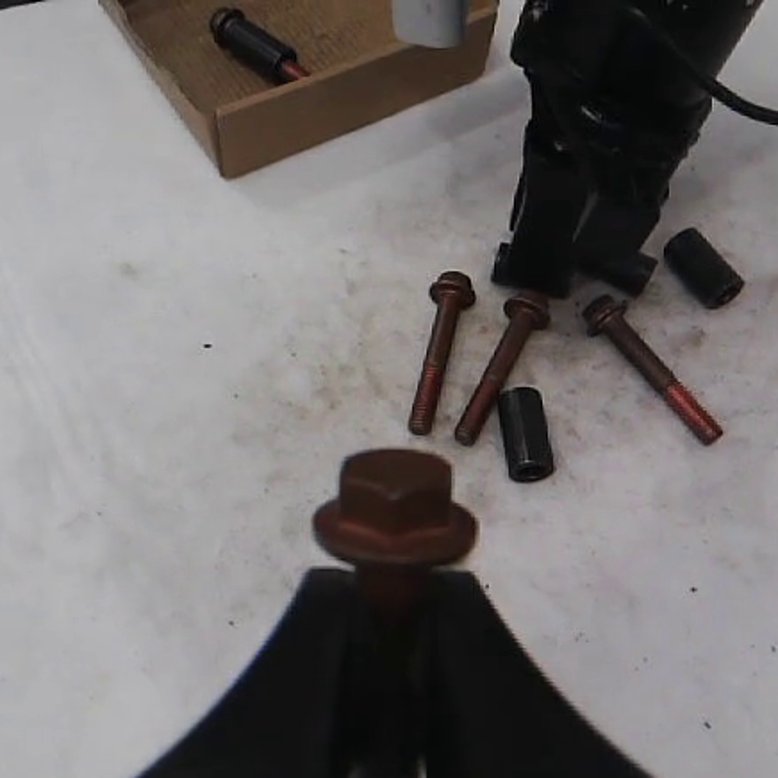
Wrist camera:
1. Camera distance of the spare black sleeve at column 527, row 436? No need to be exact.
34 centimeters.
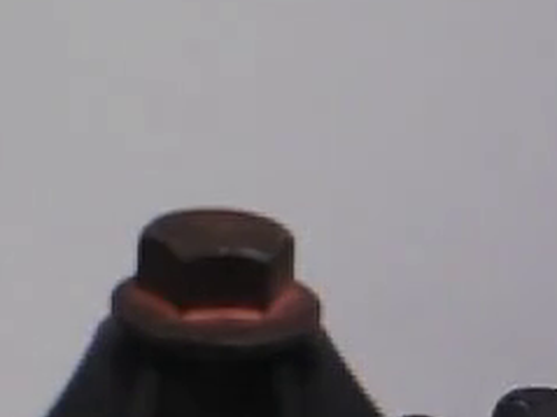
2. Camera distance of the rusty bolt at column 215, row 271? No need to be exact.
10 centimeters.
